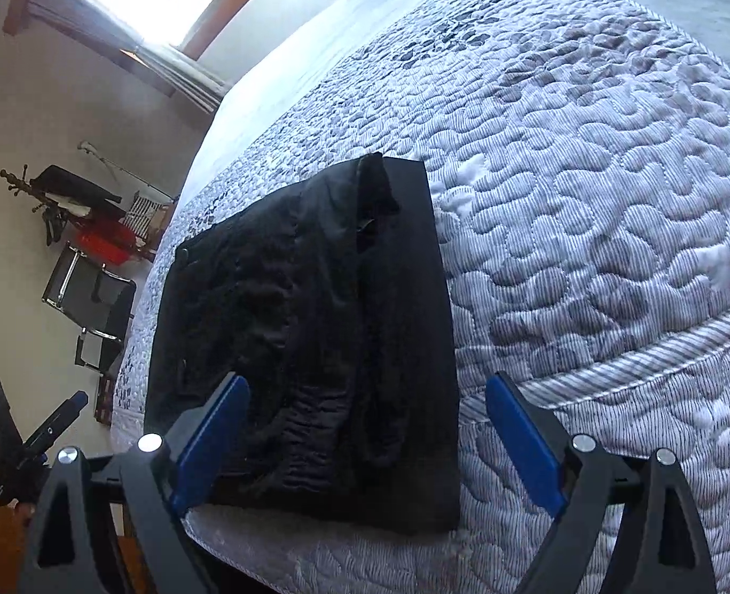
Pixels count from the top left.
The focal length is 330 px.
<question>Estimate depth: the chair near <94, 308>.</question>
<answer>about 167.9 centimeters</answer>
<question>In this image, is the spot at pixel <627, 189> over 20 centimeters away from the camera? Yes or no?</question>
<answer>no</answer>
<question>In this picture, how far from the camera is the spot at pixel <282, 368>?</question>
<answer>about 14.3 centimeters</answer>
